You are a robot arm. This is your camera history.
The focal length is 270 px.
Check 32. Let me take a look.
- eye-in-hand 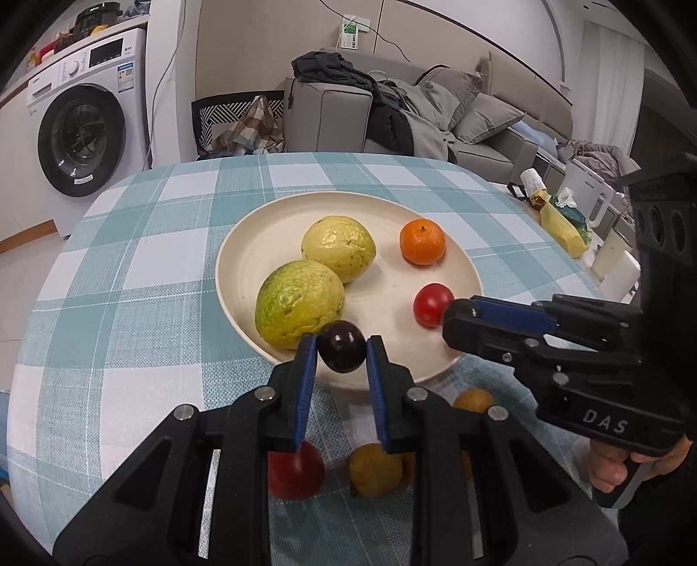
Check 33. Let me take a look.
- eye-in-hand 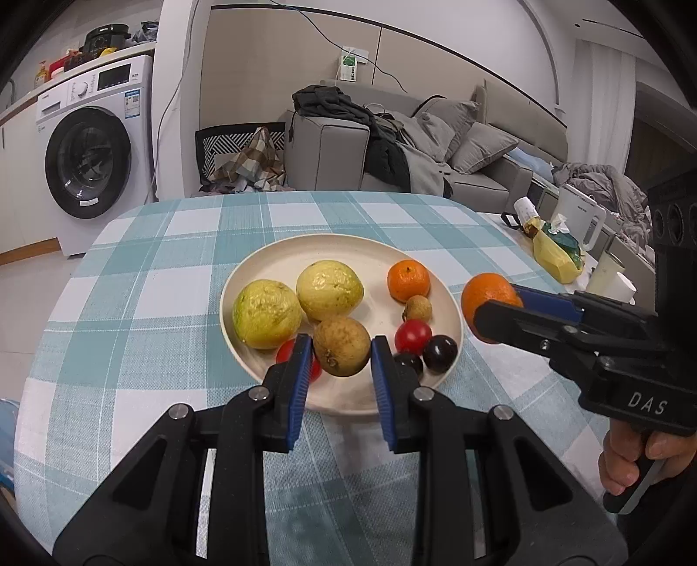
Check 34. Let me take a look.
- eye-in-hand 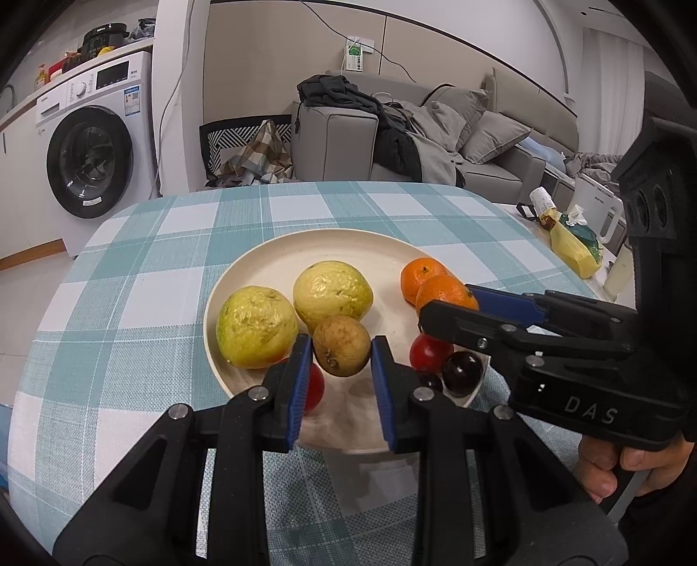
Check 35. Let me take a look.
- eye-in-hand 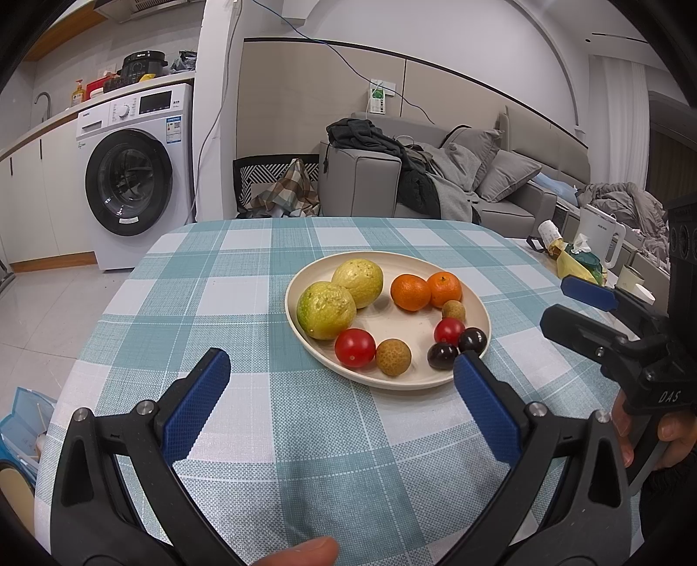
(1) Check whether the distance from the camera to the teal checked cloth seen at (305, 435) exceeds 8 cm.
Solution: yes
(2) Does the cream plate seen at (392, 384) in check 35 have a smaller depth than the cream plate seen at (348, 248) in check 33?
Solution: yes
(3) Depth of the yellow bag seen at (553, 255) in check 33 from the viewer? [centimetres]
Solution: 49.4 cm
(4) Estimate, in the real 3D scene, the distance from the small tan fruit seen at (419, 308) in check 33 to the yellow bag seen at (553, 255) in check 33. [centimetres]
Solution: 53.6 cm
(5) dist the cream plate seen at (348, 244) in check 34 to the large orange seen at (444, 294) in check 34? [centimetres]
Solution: 12.9 cm
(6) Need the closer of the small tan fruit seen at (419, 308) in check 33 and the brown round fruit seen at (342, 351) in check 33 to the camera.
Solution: the brown round fruit
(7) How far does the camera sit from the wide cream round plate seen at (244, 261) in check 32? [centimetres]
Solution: 19.3 cm
